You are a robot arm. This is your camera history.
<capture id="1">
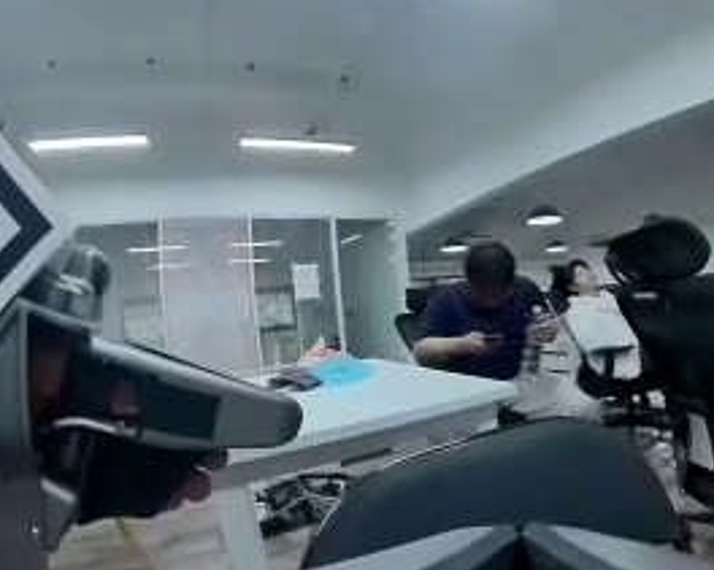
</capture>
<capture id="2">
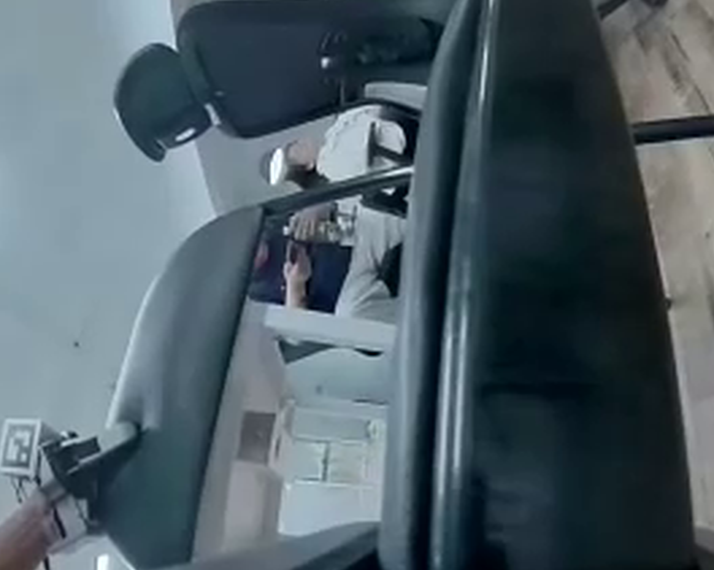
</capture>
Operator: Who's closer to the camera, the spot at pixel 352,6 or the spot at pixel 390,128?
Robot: spot at pixel 352,6
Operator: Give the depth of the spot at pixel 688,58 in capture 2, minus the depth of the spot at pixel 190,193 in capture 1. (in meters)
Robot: -5.05
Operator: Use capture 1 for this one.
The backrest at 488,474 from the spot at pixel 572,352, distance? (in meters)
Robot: 2.17
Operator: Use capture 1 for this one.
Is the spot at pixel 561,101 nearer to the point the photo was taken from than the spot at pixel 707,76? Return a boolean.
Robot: False
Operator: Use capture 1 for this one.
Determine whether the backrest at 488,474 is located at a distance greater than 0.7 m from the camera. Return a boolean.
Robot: False
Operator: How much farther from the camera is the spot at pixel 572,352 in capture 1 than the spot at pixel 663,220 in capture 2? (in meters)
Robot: 1.63
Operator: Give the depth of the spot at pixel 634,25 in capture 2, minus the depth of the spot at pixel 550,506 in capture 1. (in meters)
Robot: 0.42
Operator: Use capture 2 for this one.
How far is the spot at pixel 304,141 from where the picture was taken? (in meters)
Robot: 2.62
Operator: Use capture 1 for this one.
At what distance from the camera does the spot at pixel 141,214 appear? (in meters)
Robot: 5.47
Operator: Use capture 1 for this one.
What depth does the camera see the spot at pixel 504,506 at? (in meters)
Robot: 0.37
